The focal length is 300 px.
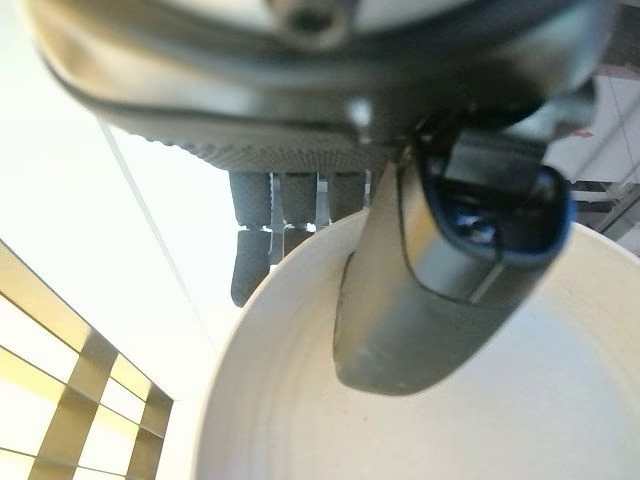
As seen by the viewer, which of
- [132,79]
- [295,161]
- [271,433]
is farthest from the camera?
[271,433]

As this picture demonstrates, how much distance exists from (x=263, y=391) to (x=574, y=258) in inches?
4.75

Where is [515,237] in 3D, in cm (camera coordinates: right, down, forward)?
(3.2, -0.3, 5.3)

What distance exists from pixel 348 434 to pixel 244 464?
0.04 m

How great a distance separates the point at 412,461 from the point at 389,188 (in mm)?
102

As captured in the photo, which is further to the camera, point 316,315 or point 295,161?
point 316,315

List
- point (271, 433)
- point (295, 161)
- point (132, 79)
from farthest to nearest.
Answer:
point (271, 433) > point (295, 161) > point (132, 79)

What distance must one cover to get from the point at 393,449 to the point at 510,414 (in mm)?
47

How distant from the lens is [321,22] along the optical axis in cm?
4.2

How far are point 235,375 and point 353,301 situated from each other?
47 mm

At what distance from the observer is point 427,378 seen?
8.0 cm

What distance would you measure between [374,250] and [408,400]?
7.8 centimetres

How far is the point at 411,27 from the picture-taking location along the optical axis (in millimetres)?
43

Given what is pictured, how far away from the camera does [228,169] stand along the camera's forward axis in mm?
83

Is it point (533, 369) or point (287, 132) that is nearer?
point (287, 132)

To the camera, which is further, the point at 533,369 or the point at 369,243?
the point at 533,369

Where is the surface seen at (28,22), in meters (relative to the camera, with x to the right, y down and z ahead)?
(-0.049, -0.037, 0.047)

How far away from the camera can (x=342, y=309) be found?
0.284 ft

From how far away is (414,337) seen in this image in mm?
66

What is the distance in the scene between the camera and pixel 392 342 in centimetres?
7.0

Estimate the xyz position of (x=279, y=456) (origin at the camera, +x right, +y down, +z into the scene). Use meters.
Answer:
(-0.019, 0.070, 0.106)

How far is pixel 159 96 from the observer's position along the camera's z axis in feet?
0.17

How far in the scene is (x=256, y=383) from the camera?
102 mm
